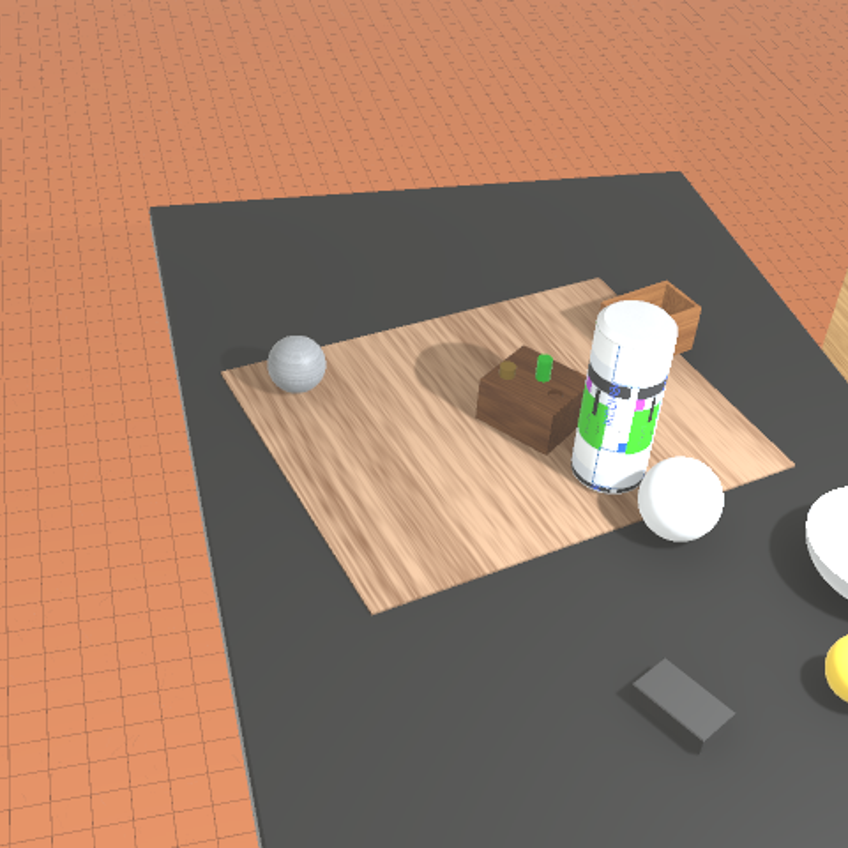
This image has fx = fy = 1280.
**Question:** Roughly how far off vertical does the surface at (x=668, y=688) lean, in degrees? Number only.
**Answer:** 90

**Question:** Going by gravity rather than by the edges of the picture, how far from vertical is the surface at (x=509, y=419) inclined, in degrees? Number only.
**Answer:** 0

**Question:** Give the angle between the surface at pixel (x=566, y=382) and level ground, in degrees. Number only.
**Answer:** 1

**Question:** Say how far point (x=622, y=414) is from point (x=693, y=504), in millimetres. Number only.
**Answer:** 75

